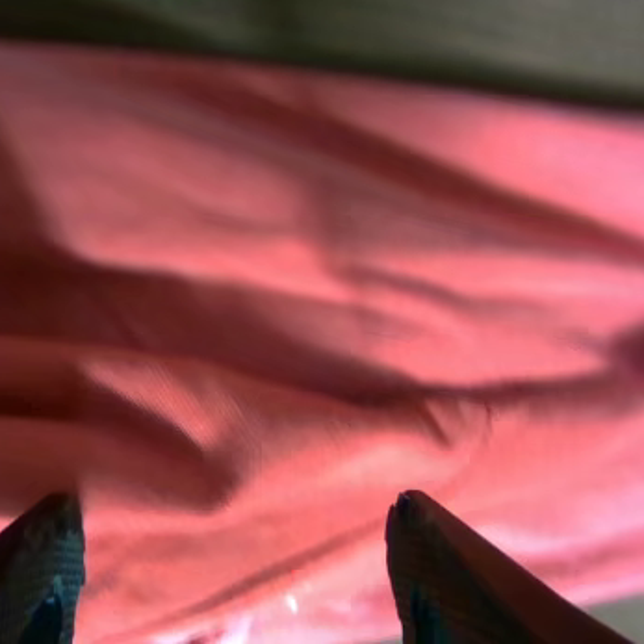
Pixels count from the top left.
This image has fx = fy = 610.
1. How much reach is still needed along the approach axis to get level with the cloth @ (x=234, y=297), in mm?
50 mm
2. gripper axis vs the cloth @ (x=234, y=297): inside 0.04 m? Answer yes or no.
yes
